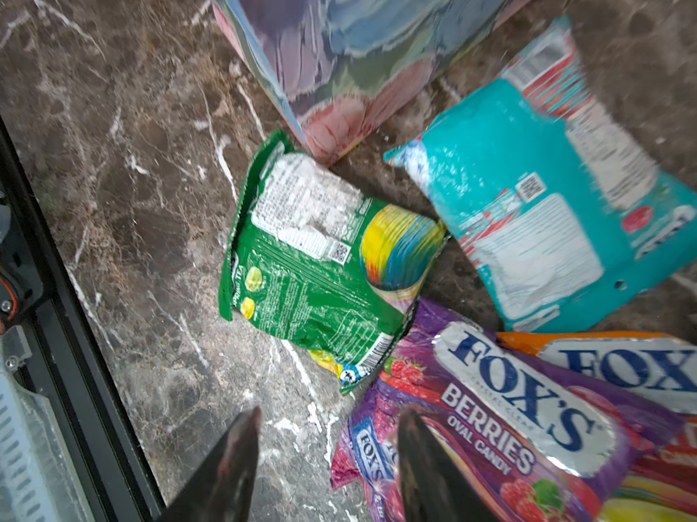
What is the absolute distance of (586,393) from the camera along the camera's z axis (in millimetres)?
170

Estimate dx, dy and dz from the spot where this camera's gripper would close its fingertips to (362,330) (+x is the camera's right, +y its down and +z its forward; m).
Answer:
(0.015, -0.008, 0.097)

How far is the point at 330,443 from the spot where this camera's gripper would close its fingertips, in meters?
0.14

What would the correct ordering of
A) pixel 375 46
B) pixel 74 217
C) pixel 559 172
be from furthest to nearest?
pixel 74 217 > pixel 559 172 > pixel 375 46

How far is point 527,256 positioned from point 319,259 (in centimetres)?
12.6

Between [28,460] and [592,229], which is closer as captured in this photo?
[592,229]

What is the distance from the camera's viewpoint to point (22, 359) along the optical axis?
0.808 ft

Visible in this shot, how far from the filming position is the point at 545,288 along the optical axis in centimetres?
19.1

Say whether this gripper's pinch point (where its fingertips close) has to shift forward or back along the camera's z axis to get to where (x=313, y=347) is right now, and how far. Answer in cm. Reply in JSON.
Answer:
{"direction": "forward", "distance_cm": 11.0}

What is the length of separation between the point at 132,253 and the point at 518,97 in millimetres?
313

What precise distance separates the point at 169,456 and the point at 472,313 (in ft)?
0.85

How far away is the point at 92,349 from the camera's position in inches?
9.56

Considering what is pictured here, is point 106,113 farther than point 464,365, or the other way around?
point 106,113

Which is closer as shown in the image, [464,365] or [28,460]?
[464,365]

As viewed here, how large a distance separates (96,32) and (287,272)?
325 millimetres

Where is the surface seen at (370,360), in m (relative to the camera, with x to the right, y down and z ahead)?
(0.014, 0.062, 0.196)

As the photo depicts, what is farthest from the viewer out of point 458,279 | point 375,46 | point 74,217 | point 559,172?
point 74,217

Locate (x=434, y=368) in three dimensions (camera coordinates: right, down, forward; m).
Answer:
(0.052, 0.062, 0.185)

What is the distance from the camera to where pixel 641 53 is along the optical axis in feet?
0.71

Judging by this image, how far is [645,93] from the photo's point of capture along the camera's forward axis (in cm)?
21.5

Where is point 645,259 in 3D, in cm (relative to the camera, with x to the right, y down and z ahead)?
(17.7, -0.1, 19.0)

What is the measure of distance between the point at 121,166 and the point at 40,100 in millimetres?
131

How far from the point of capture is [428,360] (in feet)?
0.62

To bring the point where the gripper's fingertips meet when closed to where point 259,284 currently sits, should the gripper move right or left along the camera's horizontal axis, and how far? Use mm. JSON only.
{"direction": "left", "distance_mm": 55}

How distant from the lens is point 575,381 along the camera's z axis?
17.3 centimetres

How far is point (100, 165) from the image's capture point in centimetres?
26.2

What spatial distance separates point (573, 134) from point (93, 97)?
1.313 feet
